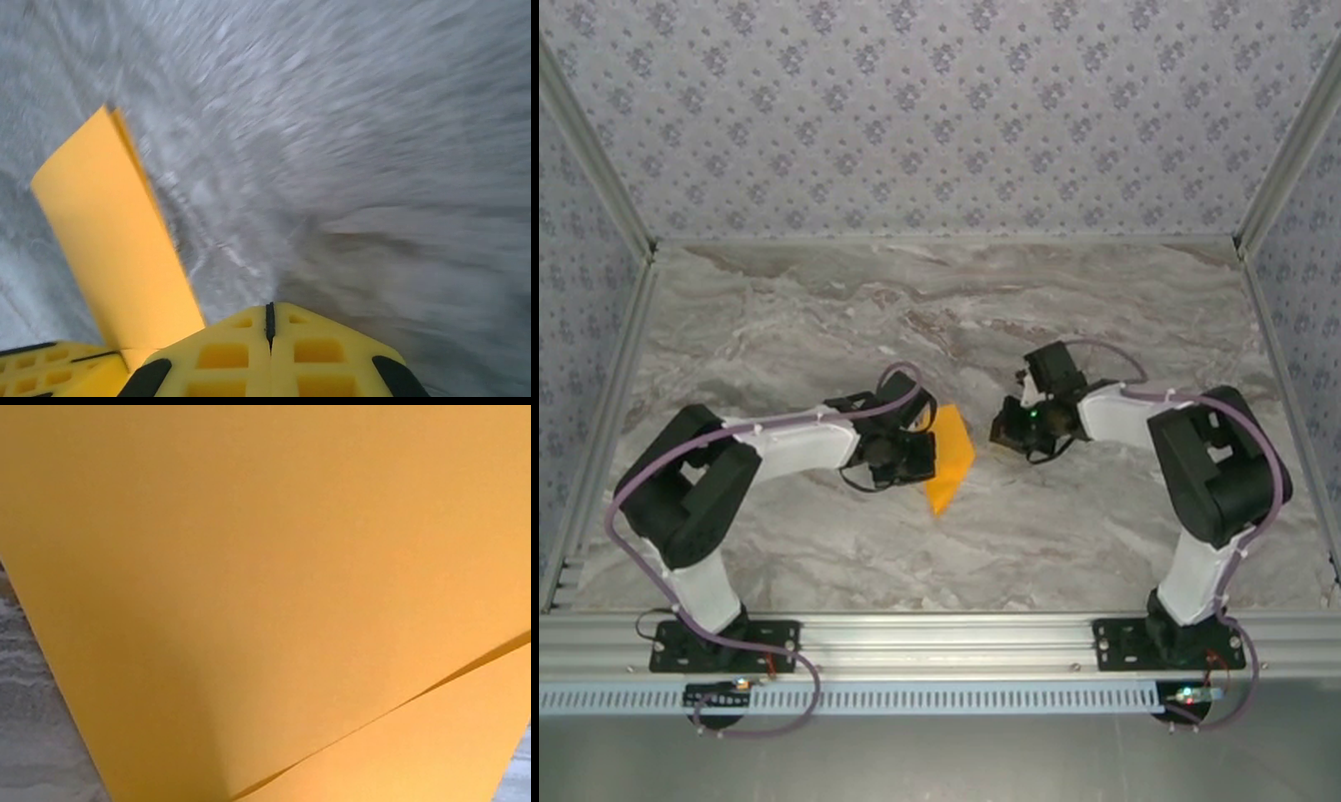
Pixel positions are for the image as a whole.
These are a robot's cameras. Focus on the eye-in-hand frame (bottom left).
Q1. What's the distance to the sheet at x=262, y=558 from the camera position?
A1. Roughly 8.2 centimetres from the viewpoint.

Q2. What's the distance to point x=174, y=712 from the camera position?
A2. Roughly 8.1 centimetres from the viewpoint.

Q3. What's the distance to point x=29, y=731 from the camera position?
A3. Roughly 7.2 centimetres from the viewpoint.

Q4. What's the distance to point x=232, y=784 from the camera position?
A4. Roughly 8.9 centimetres from the viewpoint.

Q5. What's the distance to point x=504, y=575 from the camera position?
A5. Roughly 10.6 centimetres from the viewpoint.

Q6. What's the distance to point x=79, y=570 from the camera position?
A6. Roughly 7.0 centimetres from the viewpoint.

